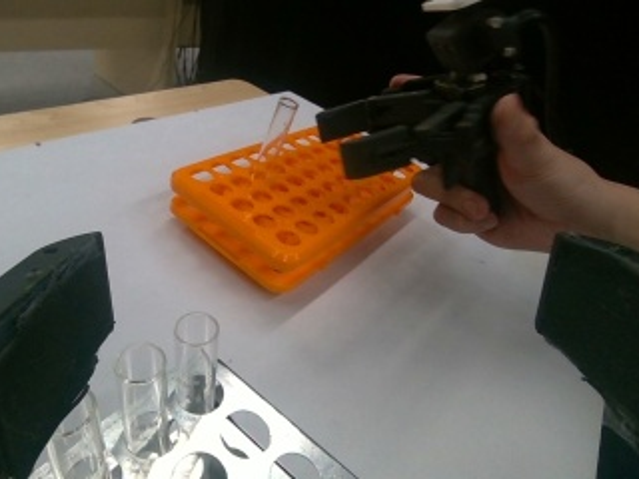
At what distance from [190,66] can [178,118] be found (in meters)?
1.42

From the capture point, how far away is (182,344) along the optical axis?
13.6 cm

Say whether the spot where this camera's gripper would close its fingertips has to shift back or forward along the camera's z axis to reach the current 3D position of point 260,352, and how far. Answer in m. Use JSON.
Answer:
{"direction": "forward", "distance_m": 0.167}

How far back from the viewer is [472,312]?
379 mm

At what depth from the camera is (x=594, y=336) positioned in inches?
3.27

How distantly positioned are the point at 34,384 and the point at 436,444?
0.842 feet

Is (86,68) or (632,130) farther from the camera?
(86,68)

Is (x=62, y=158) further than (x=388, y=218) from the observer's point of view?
No

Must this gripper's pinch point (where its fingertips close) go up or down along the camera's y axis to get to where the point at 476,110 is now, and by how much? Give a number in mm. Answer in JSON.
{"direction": "up", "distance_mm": 78}

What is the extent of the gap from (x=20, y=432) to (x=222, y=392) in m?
0.12

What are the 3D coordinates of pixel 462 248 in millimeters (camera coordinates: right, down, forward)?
(143, 9, 456)

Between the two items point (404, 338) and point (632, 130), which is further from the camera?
point (632, 130)

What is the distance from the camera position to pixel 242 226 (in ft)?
0.97

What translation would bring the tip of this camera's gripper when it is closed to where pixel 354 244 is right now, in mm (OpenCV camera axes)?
(32, 3, 292)

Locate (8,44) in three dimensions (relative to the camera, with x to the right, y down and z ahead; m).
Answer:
(-1.007, -0.633, 1.304)

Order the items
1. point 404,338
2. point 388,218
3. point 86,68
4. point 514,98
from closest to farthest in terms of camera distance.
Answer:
point 514,98
point 404,338
point 388,218
point 86,68

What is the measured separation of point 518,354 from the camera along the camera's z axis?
355 mm

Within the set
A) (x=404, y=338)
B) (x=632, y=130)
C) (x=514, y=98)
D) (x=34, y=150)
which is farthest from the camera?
(x=632, y=130)

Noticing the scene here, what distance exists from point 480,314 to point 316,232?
16.4cm

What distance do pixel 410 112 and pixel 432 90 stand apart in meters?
0.02

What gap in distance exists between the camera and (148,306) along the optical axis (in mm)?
279

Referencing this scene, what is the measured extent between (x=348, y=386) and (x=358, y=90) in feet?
3.72

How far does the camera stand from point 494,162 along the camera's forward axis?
0.981 ft

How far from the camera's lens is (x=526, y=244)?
0.33m

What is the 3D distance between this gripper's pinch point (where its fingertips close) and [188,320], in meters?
0.06

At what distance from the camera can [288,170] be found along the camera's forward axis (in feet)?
1.24

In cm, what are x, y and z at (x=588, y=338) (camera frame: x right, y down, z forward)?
(4.9, 1.8, 8.4)
